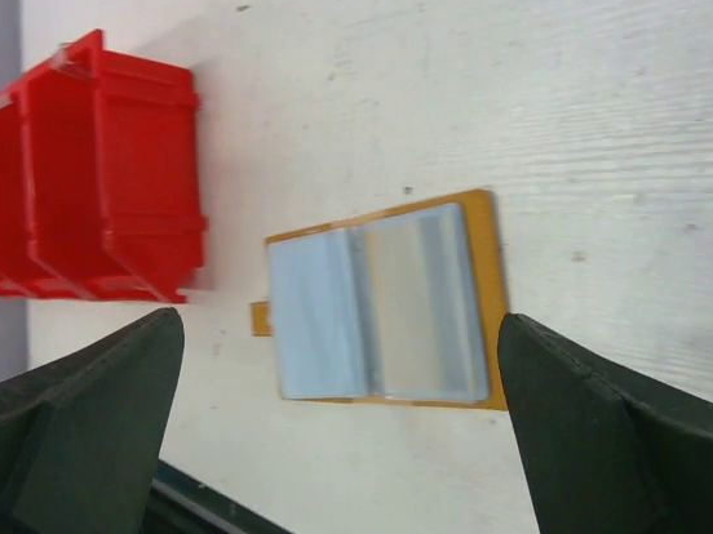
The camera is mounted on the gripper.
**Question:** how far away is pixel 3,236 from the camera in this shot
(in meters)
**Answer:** About 0.501 m.

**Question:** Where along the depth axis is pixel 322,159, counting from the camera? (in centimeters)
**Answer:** About 33.2 cm.

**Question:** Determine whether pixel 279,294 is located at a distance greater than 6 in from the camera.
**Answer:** Yes.

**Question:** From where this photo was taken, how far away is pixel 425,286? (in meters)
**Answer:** About 0.283 m.

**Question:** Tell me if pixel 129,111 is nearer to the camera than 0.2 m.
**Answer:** No.

